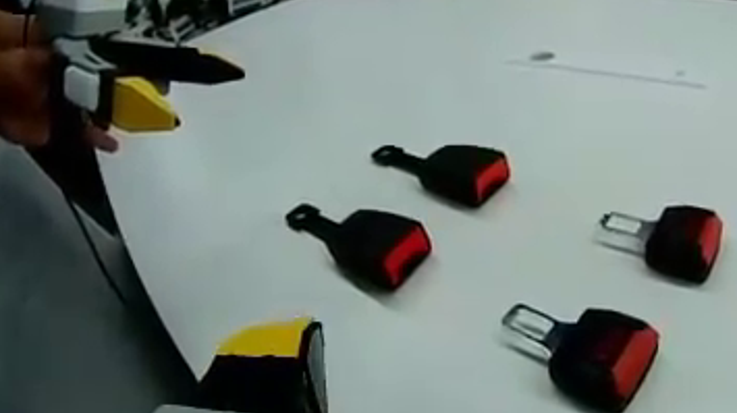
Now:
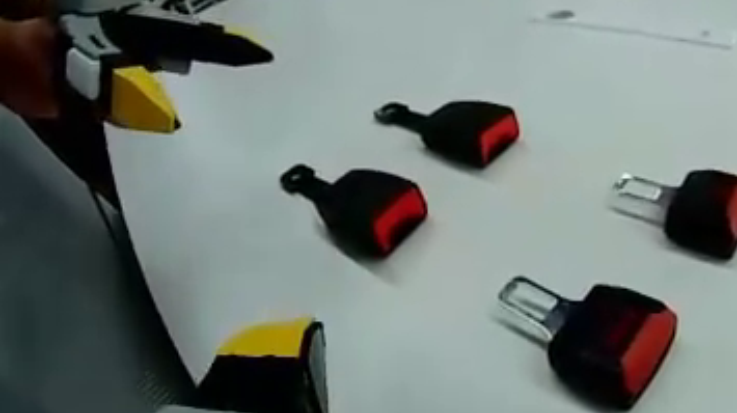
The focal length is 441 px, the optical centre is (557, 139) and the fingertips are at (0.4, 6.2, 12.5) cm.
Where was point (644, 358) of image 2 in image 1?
[631, 369]
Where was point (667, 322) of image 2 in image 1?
[650, 339]
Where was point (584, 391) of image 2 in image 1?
[581, 399]
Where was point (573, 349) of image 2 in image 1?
[570, 363]
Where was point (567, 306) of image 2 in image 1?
[563, 327]
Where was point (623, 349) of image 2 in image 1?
[613, 362]
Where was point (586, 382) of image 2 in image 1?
[582, 392]
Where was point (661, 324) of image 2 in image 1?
[645, 341]
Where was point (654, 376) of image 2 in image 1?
[641, 386]
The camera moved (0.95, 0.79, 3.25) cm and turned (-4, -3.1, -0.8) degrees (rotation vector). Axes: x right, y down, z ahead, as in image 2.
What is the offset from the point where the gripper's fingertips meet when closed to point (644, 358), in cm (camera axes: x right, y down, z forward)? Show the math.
Match in image 1: (631, 369)
Lens distortion: too large to triangulate
Estimated depth ≈ 17.5 cm
Right of the camera ≈ 3.9 cm
Down from the camera ≈ 9.7 cm
Offset = (right, down, depth) − fingertips = (3.9, 9.7, 17.5) − (0.4, 6.2, 12.5) = (3.5, 3.5, 5.0) cm
Is that point where the fingertips would close? no
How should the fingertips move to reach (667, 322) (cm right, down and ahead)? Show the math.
Match in image 1: (650, 339)
Lens distortion: too large to triangulate
Estimated depth ≈ 19.0 cm
Right of the camera ≈ 5.2 cm
Down from the camera ≈ 8.7 cm
Offset = (right, down, depth) − fingertips = (5.2, 8.7, 19.0) − (0.4, 6.2, 12.5) = (4.8, 2.5, 6.5) cm
Is that point where the fingertips would close? no
